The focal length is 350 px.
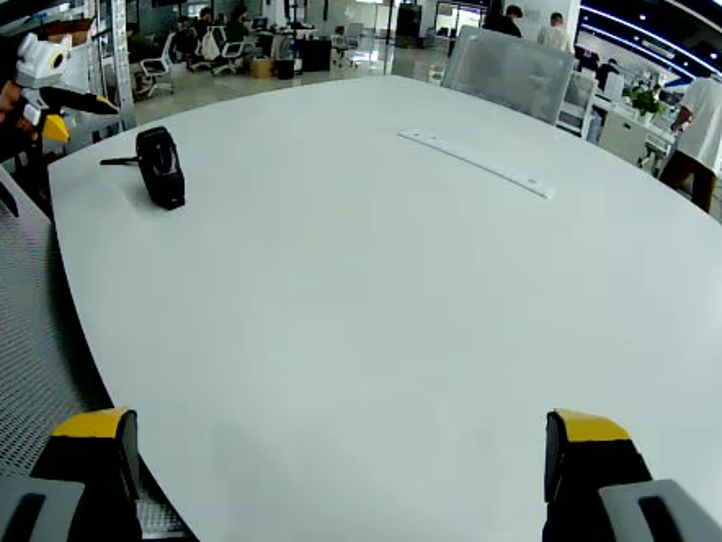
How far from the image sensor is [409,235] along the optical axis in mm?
376

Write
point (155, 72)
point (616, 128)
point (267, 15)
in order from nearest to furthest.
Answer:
point (616, 128)
point (155, 72)
point (267, 15)

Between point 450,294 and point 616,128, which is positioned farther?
point 616,128

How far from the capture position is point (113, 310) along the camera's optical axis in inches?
9.80

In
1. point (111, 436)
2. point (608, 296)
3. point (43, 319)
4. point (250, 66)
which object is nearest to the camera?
point (111, 436)

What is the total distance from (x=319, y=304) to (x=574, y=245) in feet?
1.15

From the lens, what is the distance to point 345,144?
1.853 feet

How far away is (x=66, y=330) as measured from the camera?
23.8 cm

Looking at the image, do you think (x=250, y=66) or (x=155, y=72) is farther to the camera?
(x=250, y=66)

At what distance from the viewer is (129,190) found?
0.40 meters

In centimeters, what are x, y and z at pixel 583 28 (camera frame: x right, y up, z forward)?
(390.5, 395.4, 383.4)

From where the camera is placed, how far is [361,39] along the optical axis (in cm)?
495.0

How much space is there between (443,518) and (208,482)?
143 mm

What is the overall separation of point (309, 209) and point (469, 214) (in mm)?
203

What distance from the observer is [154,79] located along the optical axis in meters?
3.30

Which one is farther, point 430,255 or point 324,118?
point 324,118

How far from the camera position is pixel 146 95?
3.23 metres

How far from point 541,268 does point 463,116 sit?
0.60 metres

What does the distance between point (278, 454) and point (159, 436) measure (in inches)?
3.19

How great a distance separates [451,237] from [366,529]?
307mm

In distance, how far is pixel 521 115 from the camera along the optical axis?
0.96 m

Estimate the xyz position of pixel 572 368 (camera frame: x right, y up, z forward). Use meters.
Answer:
(0.189, -0.088, 0.259)

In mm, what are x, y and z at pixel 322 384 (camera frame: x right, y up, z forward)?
(-26, -80, 233)
